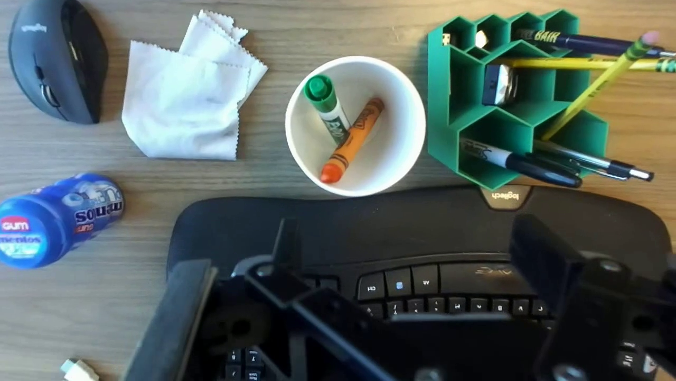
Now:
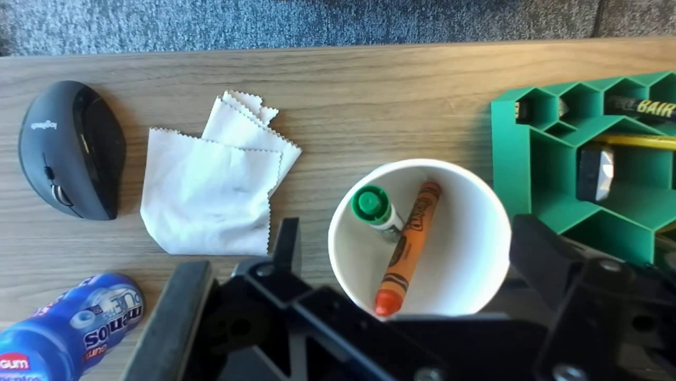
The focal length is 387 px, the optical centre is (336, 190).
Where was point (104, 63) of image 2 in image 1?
out of view
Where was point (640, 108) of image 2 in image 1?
[536, 36]
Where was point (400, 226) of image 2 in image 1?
[346, 125]
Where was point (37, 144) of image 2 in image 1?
[27, 46]
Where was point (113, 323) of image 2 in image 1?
[98, 209]
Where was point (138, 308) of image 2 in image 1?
[119, 203]
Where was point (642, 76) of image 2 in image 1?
[542, 15]
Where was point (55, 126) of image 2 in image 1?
[45, 29]
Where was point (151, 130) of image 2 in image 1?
[132, 43]
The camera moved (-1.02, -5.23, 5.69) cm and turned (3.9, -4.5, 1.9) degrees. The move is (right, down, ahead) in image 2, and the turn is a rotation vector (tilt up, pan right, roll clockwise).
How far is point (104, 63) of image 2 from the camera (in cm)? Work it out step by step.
Match in image 1: out of view, so can't triangulate
Depth ≈ 29.8 cm
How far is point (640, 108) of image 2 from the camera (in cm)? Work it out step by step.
Match in image 1: (536, 36)
Lens distortion: small
With the camera's turn undone = (536, 36) rotated by (-3.9, 4.5, -1.9) degrees = (565, 53)
Parallax in x = 565 − 640 = -75 px
Pixels from centre = 565 − 336 = 229 px
Depth = (focal length × move right − pixels from centre × move ahead) ÷ parallax = (387 × (-1.02) − 229 × 5.69) ÷ (-75) = (-394.74 − 1303.01) ÷ (-75) = -1697.75 ÷ (-75) = 22.6 cm
